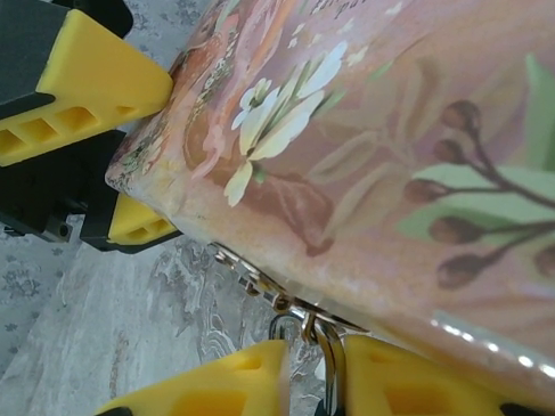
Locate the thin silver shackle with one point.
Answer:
(327, 353)

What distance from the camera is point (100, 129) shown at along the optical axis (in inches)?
6.11

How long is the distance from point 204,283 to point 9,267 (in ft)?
1.596

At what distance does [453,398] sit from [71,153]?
8.28 inches

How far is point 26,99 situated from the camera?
13.7 centimetres

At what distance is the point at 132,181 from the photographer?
0.141 meters

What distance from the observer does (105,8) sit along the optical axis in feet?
0.750

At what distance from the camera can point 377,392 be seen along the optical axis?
6.8 cm

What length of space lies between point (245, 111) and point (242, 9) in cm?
6.1

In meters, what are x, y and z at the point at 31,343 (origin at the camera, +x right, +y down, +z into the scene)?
(-0.290, 0.160, 0.551)

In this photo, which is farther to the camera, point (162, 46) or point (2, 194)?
point (162, 46)

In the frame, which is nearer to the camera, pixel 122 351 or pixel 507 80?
pixel 507 80

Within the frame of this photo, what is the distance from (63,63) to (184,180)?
6.6cm

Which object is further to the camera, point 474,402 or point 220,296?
point 220,296

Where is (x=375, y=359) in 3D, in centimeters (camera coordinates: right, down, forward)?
(1.8, 2.7, 8.0)

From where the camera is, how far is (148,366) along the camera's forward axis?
0.274 metres

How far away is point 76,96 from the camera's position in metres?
0.141

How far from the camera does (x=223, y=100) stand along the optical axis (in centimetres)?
11.2
